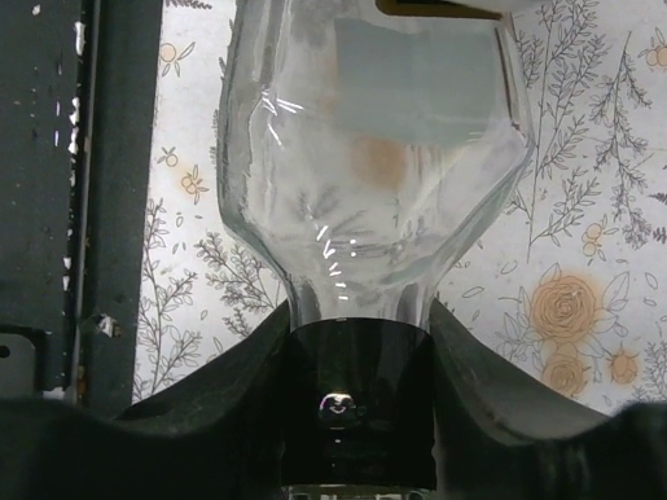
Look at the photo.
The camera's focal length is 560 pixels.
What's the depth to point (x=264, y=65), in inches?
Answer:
5 in
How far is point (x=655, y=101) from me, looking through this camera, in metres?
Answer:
0.30 m
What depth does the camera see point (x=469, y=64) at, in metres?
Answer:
0.13 m
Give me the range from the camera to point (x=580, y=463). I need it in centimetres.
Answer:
4 cm
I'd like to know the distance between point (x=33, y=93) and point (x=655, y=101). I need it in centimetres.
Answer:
33 cm
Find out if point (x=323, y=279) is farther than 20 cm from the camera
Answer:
no
